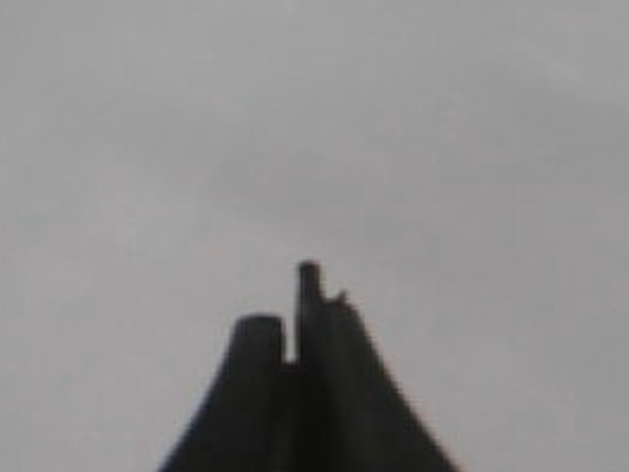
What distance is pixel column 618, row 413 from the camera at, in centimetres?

around 34.8 cm

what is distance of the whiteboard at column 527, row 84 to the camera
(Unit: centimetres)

around 33.4 cm

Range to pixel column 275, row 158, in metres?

around 0.361 m

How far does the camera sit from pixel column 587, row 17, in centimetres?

around 32.5 cm

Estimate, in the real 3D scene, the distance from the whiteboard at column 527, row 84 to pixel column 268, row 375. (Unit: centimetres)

around 24.9 cm

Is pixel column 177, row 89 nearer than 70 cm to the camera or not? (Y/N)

Y

